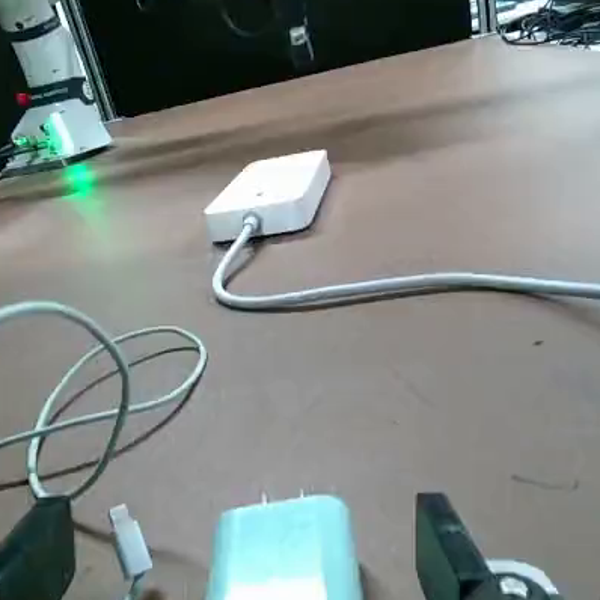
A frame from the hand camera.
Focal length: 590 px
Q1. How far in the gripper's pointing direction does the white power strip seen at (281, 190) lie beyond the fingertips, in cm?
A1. 34.7

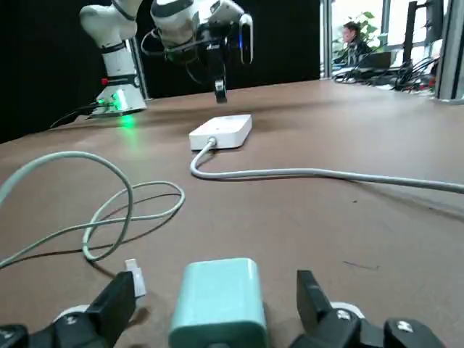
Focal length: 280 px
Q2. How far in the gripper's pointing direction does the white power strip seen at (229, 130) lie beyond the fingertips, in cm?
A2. 32.1

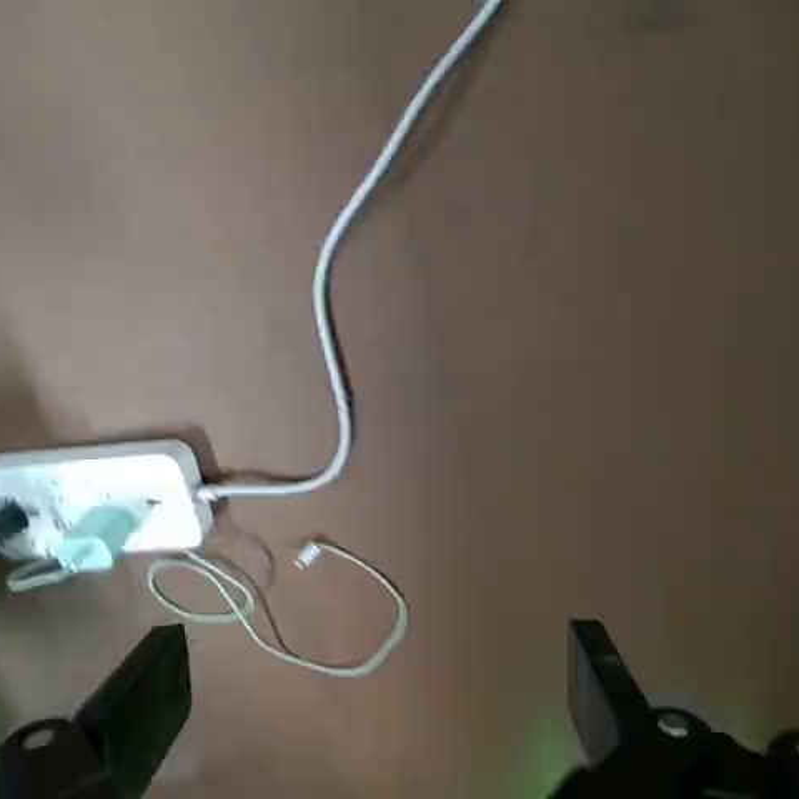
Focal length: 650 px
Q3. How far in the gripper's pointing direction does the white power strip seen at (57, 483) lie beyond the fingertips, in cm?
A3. 34.8

